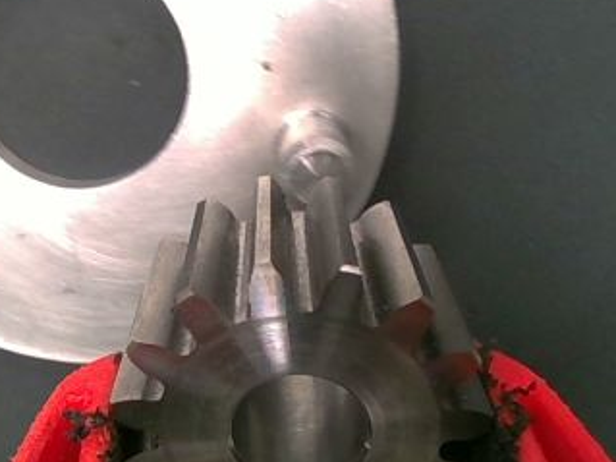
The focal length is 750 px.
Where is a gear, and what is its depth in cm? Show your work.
Location: (286, 389)
Edges: (135, 317), (481, 432)
Span in pixels = √((481 − 135)² + (432 − 317)²) = 365 px
True span ≈ 3.9 cm
Depth = focal length × true span ÷ span in pixels = 750 × 3.9 ÷ 365 = 8.0 cm
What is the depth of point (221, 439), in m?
0.080
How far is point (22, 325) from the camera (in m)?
0.174
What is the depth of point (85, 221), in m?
0.167
